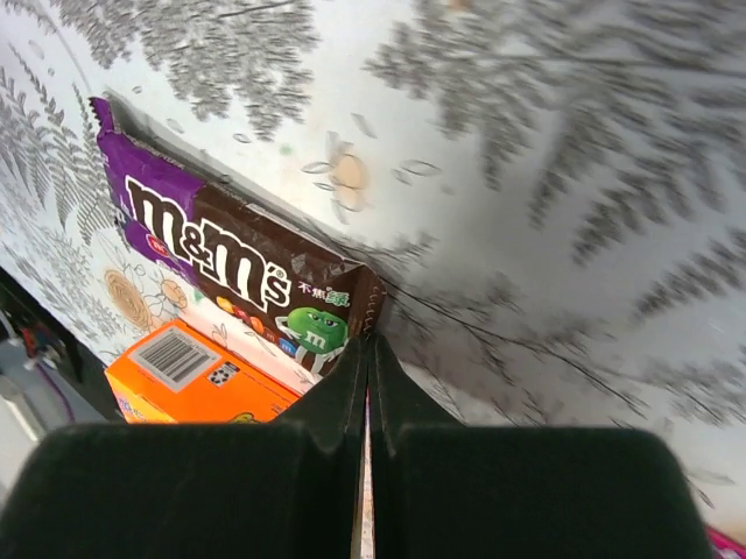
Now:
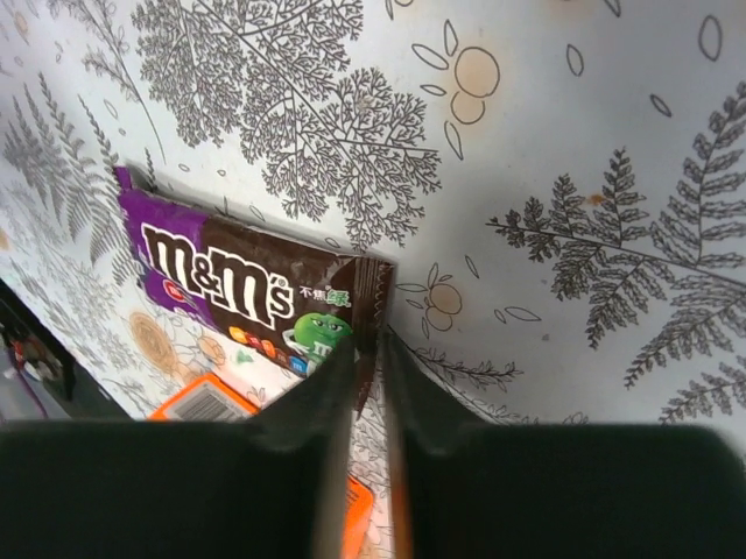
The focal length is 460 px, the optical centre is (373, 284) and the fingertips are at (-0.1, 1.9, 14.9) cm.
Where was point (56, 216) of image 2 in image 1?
[25, 184]
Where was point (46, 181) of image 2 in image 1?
[8, 148]
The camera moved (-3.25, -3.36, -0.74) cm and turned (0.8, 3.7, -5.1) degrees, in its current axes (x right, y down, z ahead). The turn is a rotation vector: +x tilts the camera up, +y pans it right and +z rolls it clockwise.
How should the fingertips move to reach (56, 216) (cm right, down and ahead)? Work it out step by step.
Same point in image 1: (25, 184)
Lens distortion: small
Without the rotation = (25, 184) rotated by (-0.8, -3.7, 5.1) degrees = (-12, 152)
Parallax in x = -12 - 56 = -68 px
Pixels from centre = -12 - 373 = -385 px
Depth = (focal length * move right - pixels from centre * move ahead) / parallax = (460 * (-3.25) - (-385) * (-0.74)) / (-68) = (-1495 - 284.9) / (-68) = -1779.9 / (-68) = 26.2 cm
Right of the camera: about -18.3 cm
Down from the camera: about -4.0 cm
From the fingertips = (right, down, depth) - fingertips = (-18.3, -4.0, 26.2) - (-0.1, 1.9, 14.9) = (-18.2, -5.9, 11.3) cm
Between the fingers? no
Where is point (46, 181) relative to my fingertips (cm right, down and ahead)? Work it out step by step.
Same point in image 1: (8, 148)
Lens distortion: small
Without the rotation = (8, 148) rotated by (-0.8, -3.7, 5.1) degrees = (-27, 113)
Parallax in x = -27 - 46 = -73 px
Pixels from centre = -27 - 373 = -400 px
Depth = (focal length * move right - pixels from centre * move ahead) / parallax = (460 * (-3.25) - (-400) * (-0.74)) / (-73) = (-1495 - 296) / (-73) = -1791 / (-73) = 24.5 cm
Right of the camera: about -17.8 cm
Down from the camera: about -5.7 cm
From the fingertips = (right, down, depth) - fingertips = (-17.8, -5.7, 24.5) - (-0.1, 1.9, 14.9) = (-17.7, -7.6, 9.6) cm
Between the fingers? no
